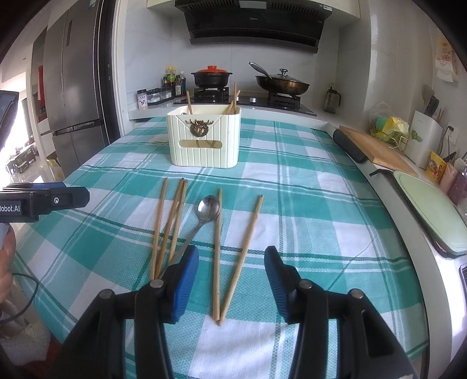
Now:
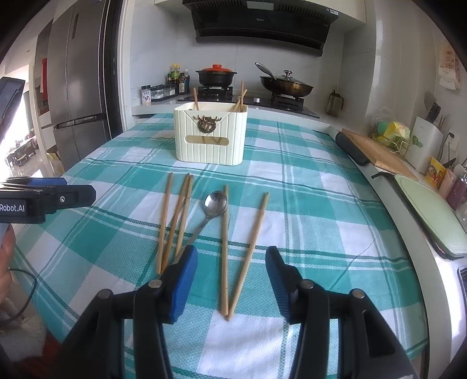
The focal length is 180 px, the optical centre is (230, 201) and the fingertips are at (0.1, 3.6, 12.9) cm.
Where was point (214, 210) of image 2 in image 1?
[206, 215]
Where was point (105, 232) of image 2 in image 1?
[102, 239]
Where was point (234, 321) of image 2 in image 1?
[225, 326]
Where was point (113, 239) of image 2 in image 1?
[109, 246]
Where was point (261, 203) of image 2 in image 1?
[255, 206]
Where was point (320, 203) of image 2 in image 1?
[316, 204]
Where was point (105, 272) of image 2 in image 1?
[102, 278]
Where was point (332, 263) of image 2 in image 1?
[328, 265]
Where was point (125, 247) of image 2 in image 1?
[120, 254]
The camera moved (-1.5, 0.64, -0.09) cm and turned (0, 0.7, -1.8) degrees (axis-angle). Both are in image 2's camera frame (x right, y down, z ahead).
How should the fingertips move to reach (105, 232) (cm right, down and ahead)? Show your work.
In image 1: (102, 239)
Lens distortion: too large to triangulate
Depth ≈ 23.0 cm
Right of the camera ≈ -19.8 cm
Down from the camera ≈ 4.9 cm
Offset = (right, down, depth) - fingertips = (-19.8, 4.9, 23.0) - (0.1, 3.6, 12.9) = (-19.9, 1.3, 10.1) cm
Between the fingers? no
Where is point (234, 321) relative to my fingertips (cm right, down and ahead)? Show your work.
In image 1: (225, 326)
Lens distortion: too large to triangulate
Depth ≈ 15.7 cm
Right of the camera ≈ 0.4 cm
Down from the camera ≈ 12.4 cm
Offset = (right, down, depth) - fingertips = (0.4, 12.4, 15.7) - (0.1, 3.6, 12.9) = (0.3, 8.8, 2.8) cm
Between the fingers? no
